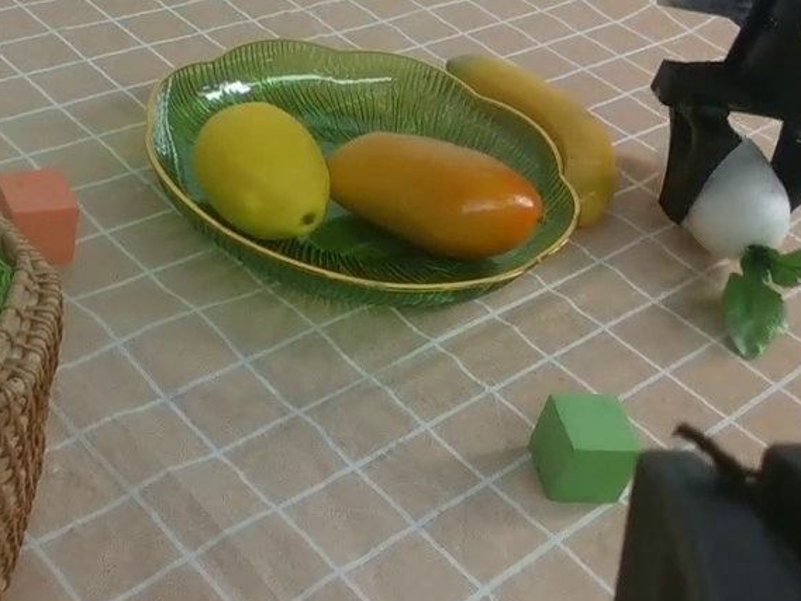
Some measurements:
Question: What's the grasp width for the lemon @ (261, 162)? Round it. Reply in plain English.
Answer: The real width of the lemon @ (261, 162) is roughly 7 centimetres.

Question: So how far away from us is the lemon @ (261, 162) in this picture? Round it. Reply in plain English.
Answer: The estimated depth of the lemon @ (261, 162) from the camera is 70 centimetres.

